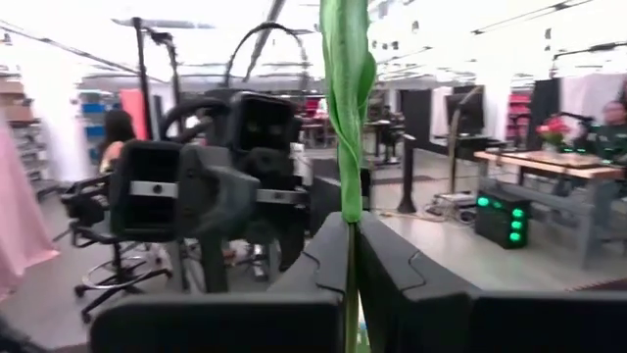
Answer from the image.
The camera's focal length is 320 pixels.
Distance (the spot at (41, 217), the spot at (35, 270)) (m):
0.5
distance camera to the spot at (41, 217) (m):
3.1
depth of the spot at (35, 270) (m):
2.9
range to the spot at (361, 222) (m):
0.1
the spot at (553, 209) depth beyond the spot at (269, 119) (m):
2.7
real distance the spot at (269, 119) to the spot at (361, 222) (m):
0.2
